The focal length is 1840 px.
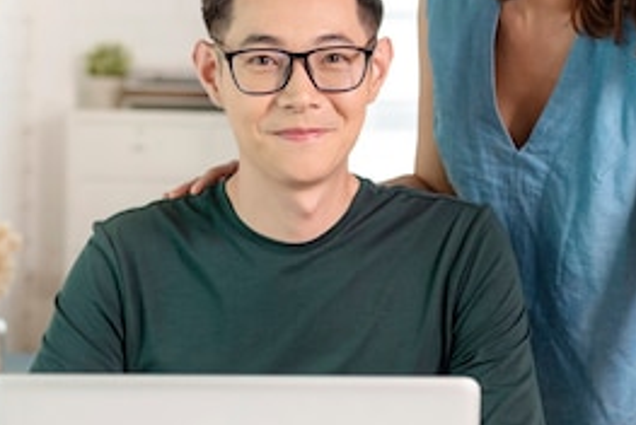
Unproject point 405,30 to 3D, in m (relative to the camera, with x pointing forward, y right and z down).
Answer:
(6.45, 0.31, -0.64)

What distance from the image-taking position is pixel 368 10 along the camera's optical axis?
194cm

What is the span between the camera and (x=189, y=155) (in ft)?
19.0

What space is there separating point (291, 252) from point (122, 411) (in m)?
0.63

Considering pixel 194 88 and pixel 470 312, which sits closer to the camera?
pixel 470 312

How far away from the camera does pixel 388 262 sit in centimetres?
192

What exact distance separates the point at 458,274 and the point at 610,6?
0.37m

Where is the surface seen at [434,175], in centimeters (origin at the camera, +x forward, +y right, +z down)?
(237, 15, -5)

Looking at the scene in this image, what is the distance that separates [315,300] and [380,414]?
62cm

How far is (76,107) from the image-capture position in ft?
20.5

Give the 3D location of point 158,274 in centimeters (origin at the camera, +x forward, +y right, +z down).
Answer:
(191, -16, 6)

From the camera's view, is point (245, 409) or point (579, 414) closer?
point (245, 409)

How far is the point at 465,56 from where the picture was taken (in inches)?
87.2

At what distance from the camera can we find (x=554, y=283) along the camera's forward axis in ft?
7.05

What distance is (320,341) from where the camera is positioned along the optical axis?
190cm

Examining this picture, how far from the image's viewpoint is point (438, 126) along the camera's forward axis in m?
2.26

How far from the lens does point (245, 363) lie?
1.89 meters

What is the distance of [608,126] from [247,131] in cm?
45

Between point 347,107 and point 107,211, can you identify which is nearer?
point 347,107

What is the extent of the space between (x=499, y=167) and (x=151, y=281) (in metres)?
0.49

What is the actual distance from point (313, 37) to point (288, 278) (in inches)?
9.8

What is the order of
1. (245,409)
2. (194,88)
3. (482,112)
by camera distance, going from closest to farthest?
1. (245,409)
2. (482,112)
3. (194,88)

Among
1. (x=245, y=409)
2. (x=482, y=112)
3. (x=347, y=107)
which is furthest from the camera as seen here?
(x=482, y=112)
